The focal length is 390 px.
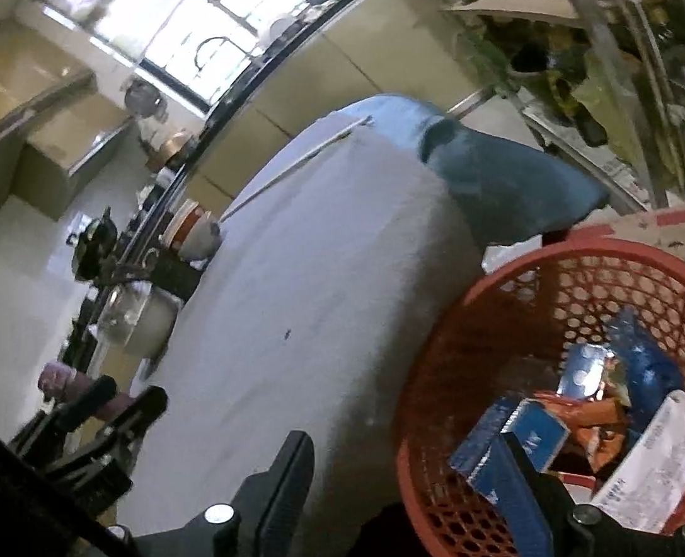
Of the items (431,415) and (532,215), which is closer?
(431,415)

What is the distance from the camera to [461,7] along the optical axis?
717mm

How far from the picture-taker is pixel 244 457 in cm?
30.2

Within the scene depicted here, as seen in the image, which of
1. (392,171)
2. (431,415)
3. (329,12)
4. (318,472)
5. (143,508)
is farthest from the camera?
(329,12)

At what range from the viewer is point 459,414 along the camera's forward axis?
0.917 feet

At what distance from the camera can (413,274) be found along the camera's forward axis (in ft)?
0.886

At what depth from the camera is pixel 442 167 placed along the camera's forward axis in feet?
1.071

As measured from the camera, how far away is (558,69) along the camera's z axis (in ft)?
1.998

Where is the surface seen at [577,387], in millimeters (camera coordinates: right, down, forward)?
(177, 79, 245)

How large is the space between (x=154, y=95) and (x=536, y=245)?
7.483 ft

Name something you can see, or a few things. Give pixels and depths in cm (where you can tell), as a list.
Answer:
- blue box (518, 434)
- basket (581, 255): 23.0 cm
- white box (663, 472): 13.4 cm

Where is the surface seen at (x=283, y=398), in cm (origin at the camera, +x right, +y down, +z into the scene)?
(-5.0, 9.5, 30.1)

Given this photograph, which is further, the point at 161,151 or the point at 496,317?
the point at 161,151

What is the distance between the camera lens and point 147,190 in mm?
1861

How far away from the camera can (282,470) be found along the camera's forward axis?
91mm

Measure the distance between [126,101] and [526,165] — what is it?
91.91 inches

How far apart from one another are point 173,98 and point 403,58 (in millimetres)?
1362

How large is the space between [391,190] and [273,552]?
30.3 cm
